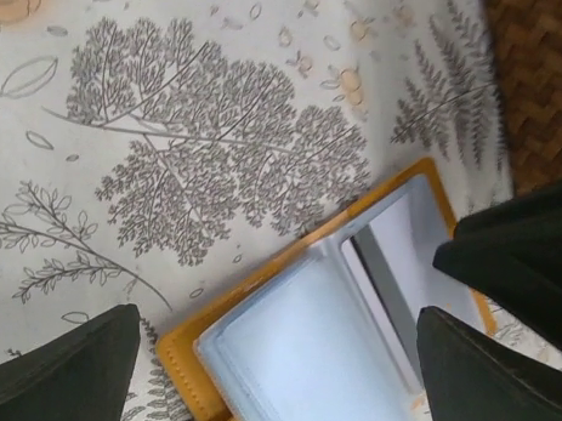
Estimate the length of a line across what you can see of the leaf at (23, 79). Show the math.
Physical span ≈ 1.9 cm
Edge pixels: (1, 91), (57, 64)
Span in pixels = sqrt((57 - 1)^2 + (91 - 64)^2) = 62 px
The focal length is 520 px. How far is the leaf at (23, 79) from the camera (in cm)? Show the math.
Distance = focal length * physical span / span in pixels = 520 * 1.9 / 62 = 15.9 cm
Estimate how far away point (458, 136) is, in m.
0.273
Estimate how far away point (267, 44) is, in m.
0.213
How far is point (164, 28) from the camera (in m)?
0.190
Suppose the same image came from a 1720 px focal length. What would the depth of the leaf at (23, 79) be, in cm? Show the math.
Distance = focal length * physical span / span in pixels = 1720 * 1.9 / 62 = 52.7 cm
